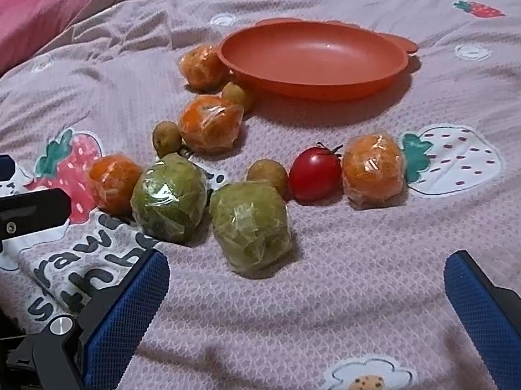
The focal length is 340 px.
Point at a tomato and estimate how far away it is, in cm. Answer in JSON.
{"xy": [315, 173], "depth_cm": 19.5}
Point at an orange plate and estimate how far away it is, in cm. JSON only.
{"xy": [297, 58], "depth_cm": 29.7}
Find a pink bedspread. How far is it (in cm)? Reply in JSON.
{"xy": [53, 3], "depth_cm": 36.4}
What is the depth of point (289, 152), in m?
0.223
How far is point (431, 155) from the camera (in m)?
0.205
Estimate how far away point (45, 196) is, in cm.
12.5
